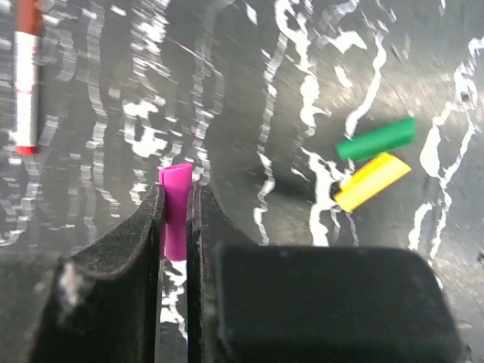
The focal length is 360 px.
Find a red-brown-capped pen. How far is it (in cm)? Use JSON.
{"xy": [27, 12], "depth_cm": 29.2}
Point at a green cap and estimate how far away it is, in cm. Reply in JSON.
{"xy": [395, 135], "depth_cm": 19.5}
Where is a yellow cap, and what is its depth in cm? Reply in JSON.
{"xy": [385, 169], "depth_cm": 19.8}
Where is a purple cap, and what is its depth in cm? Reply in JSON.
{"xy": [176, 176], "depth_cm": 14.1}
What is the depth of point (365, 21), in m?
0.206
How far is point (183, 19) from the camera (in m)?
0.250
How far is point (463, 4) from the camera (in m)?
0.187
